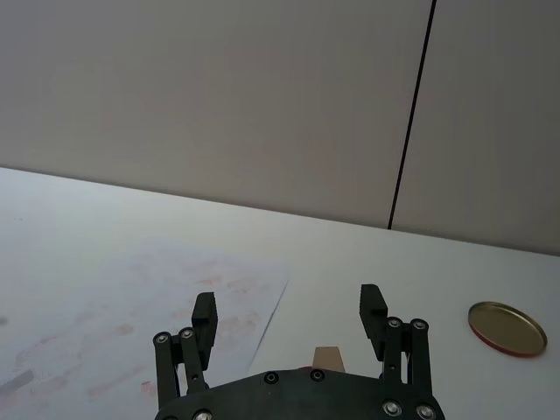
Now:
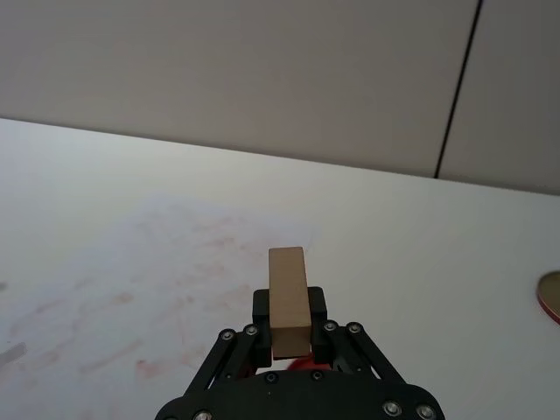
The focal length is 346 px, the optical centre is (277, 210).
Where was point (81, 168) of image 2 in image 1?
[72, 212]
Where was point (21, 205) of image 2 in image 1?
[14, 245]
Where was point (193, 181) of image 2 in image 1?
[180, 227]
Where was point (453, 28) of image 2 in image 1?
[397, 114]
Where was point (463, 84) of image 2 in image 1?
[407, 155]
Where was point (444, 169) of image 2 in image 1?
[395, 221]
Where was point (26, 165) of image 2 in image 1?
[15, 208]
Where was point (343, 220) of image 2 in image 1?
[314, 263]
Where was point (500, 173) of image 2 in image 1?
[439, 226]
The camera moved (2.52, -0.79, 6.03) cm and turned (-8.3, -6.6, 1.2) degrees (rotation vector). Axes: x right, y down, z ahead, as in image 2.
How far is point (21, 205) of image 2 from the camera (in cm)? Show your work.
Same point in image 1: (14, 245)
Lens distortion: small
Corrected for the turn = (14, 245) rotated by (8.3, 6.6, -1.2) degrees = (73, 199)
Disparity in x = 73 - 21 = 52 px
Pixels from centre = 73 - 277 = -204 px
Depth = (focal length × move right - pixels from centre × move ahead) / disparity = (346 × 2.52 - (-204) × 6.03) / 52 = (871.92 - (-1230.12)) / 52 = 2102.04 / 52 = 40.4 cm
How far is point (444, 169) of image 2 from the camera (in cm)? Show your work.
Same point in image 1: (395, 221)
Lens distortion: small
Corrected for the turn = (395, 221) rotated by (8.3, 6.6, -1.2) degrees = (442, 167)
Disparity in x = 442 - 444 = -2 px, too small to triangulate
Depth ≈ 40.8 cm
